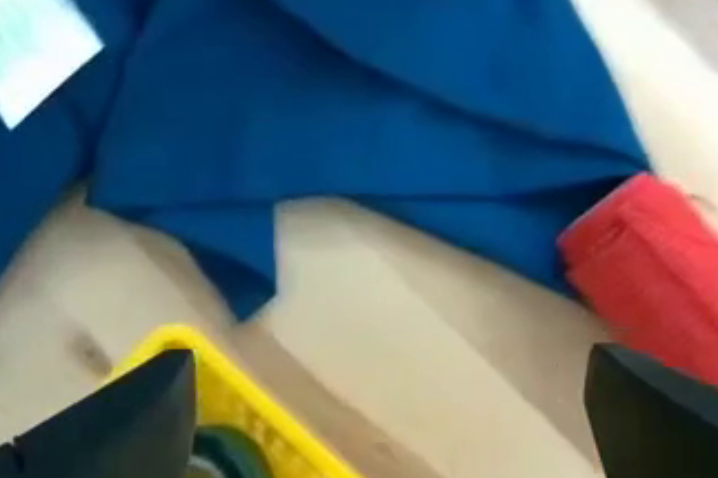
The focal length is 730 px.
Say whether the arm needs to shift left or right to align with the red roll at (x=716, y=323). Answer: Right.
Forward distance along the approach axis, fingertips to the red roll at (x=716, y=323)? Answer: About 9.5 cm.
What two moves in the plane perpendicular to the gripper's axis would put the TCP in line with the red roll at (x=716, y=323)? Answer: Right 9.9 cm, down 3.3 cm.
